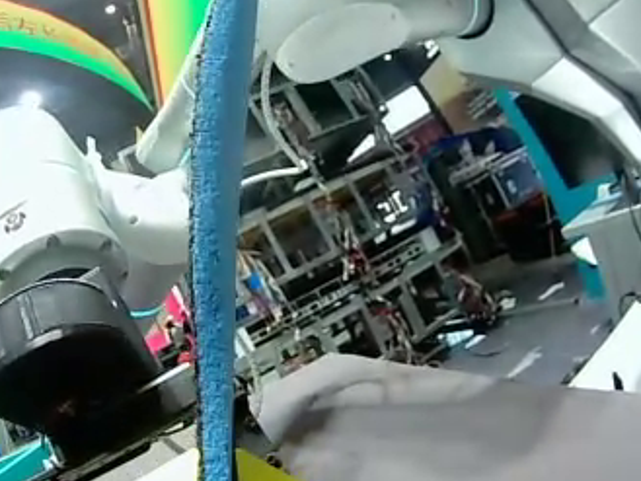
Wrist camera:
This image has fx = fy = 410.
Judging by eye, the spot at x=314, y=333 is 2.35 m from the camera.
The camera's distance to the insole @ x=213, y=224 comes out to 0.08 m.
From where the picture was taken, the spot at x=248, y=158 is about 2.47 m away.
